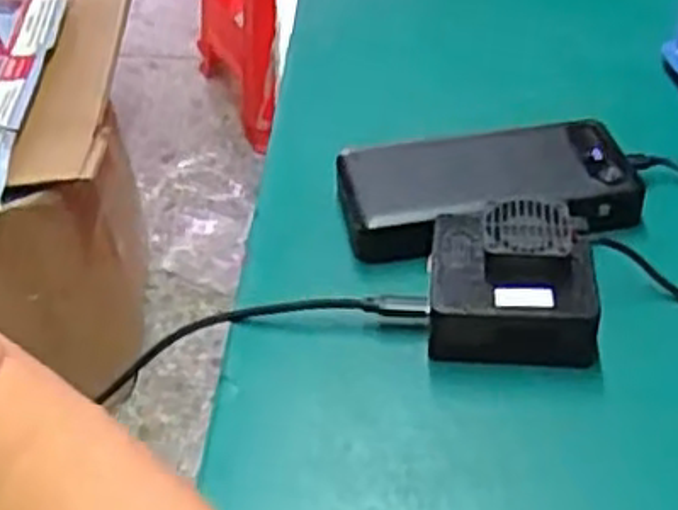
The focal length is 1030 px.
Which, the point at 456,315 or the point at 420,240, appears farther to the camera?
the point at 420,240

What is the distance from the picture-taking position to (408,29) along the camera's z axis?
0.803 metres

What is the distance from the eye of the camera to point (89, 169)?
4.172 ft

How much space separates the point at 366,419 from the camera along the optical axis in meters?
0.459

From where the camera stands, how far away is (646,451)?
454mm

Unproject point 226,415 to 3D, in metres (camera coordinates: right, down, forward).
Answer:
(-0.050, 0.071, 0.461)

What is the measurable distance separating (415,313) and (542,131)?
0.154 m

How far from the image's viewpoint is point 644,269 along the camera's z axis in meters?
0.518

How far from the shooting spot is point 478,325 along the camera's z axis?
1.536 ft

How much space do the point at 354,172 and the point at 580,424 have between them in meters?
0.182

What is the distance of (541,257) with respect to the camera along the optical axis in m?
0.477

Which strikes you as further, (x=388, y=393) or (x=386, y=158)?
(x=386, y=158)

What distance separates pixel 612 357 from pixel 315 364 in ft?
0.460

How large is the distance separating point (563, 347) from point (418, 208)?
110 millimetres

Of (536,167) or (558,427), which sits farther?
(536,167)

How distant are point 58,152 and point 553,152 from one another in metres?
0.863

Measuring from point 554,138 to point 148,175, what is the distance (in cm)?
129.4

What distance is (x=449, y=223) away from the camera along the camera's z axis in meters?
0.513

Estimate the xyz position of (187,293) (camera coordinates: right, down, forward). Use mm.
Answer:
(-233, 59, 1590)

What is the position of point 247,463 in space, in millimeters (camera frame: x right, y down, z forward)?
(-39, 88, 442)

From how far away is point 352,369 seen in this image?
48.0cm
